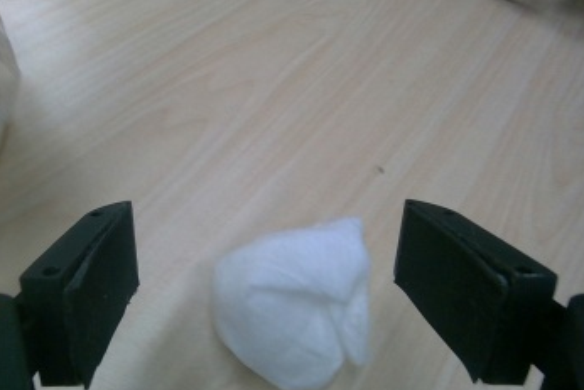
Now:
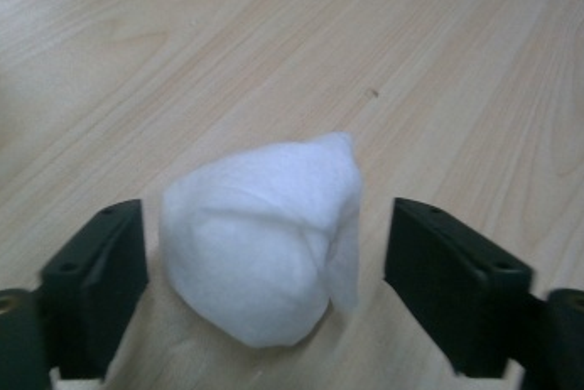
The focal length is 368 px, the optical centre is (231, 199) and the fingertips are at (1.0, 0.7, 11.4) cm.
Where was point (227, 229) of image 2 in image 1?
[268, 301]
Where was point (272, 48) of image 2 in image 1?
[294, 130]
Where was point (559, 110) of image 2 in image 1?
[540, 182]
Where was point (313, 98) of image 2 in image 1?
[329, 176]
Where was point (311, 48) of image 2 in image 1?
[326, 130]
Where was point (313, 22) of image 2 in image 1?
[327, 106]
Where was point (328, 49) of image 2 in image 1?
[340, 131]
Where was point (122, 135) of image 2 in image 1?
[175, 210]
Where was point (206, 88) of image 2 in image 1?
[241, 168]
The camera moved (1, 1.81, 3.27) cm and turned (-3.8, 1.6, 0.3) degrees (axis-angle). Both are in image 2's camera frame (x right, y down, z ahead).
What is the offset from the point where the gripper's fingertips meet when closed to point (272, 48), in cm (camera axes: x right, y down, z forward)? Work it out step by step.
In image 1: (294, 130)
Lens distortion: small
Without the rotation = (294, 130) rotated by (3.8, -1.6, -0.3) degrees = (284, 104)
Disparity in y = 104 - 48 = 56 px
Pixels from centre = 104 - 199 = -95 px
Depth = (focal length × move down - pixels from centre × move ahead) / disparity = (368 × 1.81 - (-95) × 3.27) / 56 = (666.08 - (-310.65)) / 56 = 976.73 / 56 = 17.4 cm
Right of the camera = (x - centre x) × depth / focal length = (272 - 231) × 17.4 / 368 = 1.9 cm
Down from the camera = (y - centre y) × depth / focal length = (48 - 199) × 17.4 / 368 = -7.1 cm
Offset = (right, down, depth) - fingertips = (1.9, -7.1, 17.4) - (1.0, 0.7, 11.4) = (0.9, -7.8, 6.0) cm
Between the fingers? no
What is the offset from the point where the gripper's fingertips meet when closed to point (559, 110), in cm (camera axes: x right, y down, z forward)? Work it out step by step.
In image 1: (540, 182)
Lens distortion: small
Without the rotation = (540, 182) rotated by (3.8, -1.6, -0.3) degrees = (524, 157)
Disparity in y = 157 - 110 = 47 px
Pixels from centre = 157 - 199 = -42 px
Depth = (focal length × move down - pixels from centre × move ahead) / disparity = (368 × 1.81 - (-42) × 3.27) / 47 = (666.08 - (-137.34)) / 47 = 803.42 / 47 = 17.1 cm
Right of the camera ≈ 15.4 cm
Down from the camera ≈ -4.2 cm
Offset = (right, down, depth) - fingertips = (15.4, -4.2, 17.1) - (1.0, 0.7, 11.4) = (14.4, -4.9, 5.7) cm
Between the fingers? no
